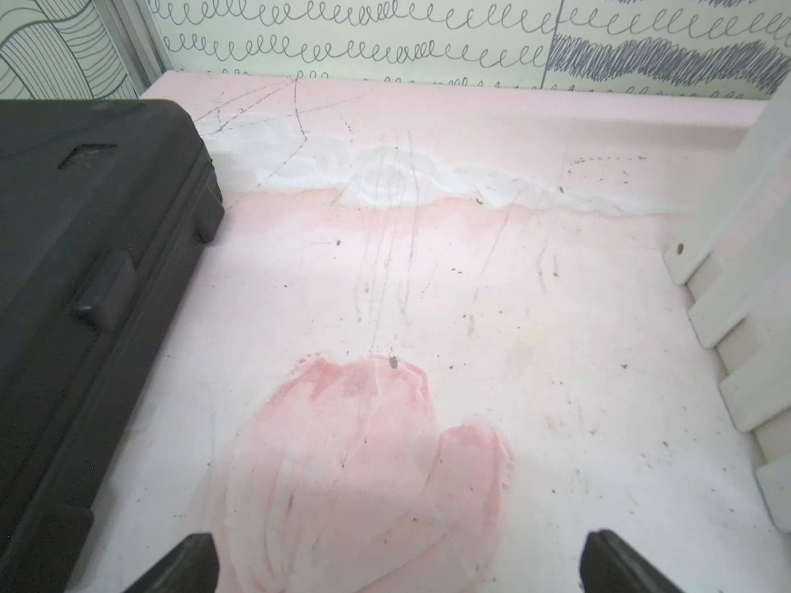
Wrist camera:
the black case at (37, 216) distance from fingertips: 173 mm
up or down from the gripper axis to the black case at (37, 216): up
